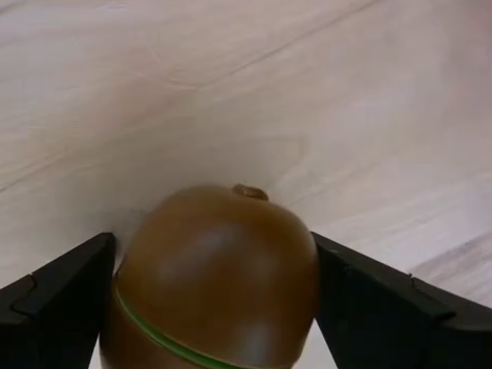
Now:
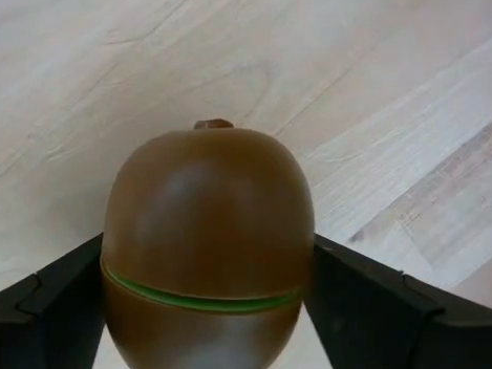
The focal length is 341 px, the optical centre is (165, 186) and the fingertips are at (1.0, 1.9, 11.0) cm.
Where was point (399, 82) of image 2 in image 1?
[412, 185]
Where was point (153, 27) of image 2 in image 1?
[215, 79]
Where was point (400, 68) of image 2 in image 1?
[416, 174]
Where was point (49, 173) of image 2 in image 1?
[76, 185]
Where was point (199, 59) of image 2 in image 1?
[247, 119]
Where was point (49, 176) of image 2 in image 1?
[75, 188]
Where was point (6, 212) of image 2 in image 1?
[23, 210]
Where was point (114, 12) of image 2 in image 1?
[184, 55]
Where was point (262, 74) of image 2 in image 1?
[297, 148]
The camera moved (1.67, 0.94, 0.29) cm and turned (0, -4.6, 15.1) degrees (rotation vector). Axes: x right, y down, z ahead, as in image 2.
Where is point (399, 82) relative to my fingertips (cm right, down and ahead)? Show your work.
Match in image 1: (412, 185)
Lens distortion: small
With the camera's turn undone = (412, 185) rotated by (0, 4.6, -15.1) degrees = (447, 113)
Parallax in x = 447 - 399 = 48 px
Pixels from centre = 447 - 165 = 282 px
Depth = (focal length * move right - pixels from centre * move ahead) / parallax = (341 * 1.67 - 282 * 0.29) / 48 = (569.47 - 81.78) / 48 = 487.69 / 48 = 10.2 cm
Right of the camera = (x - centre x) * depth / focal length = (399 - 165) * 10.2 / 341 = 7.0 cm
Down from the camera = (y - centre y) * depth / focal length = (82 - 186) * 10.2 / 341 = -3.1 cm
From the fingertips = (right, down, depth) - fingertips = (7.0, -3.1, 10.2) - (1.0, 1.9, 11.0) = (6.0, -5.0, -0.8) cm
If I closed now, would that point be between the fingertips? no
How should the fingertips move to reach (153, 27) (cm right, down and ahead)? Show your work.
Match in image 1: (215, 79)
Lens distortion: small
With the camera's turn undone = (215, 79) rotated by (0, 4.6, -15.1) degrees = (213, 65)
Parallax in x = 213 - 153 = 60 px
Pixels from centre = 213 - 165 = 48 px
Depth = (focal length * move right - pixels from centre * move ahead) / parallax = (341 * 1.67 - 48 * 0.29) / 60 = (569.47 - 13.92) / 60 = 555.55 / 60 = 9.3 cm
Right of the camera = (x - centre x) * depth / focal length = (153 - 165) * 9.3 / 341 = -0.3 cm
Down from the camera = (y - centre y) * depth / focal length = (27 - 186) * 9.3 / 341 = -4.3 cm
From the fingertips = (right, down, depth) - fingertips = (-0.3, -4.3, 9.3) - (1.0, 1.9, 11.0) = (-1.3, -6.2, -1.7) cm
If I closed now, would that point be between the fingertips? no
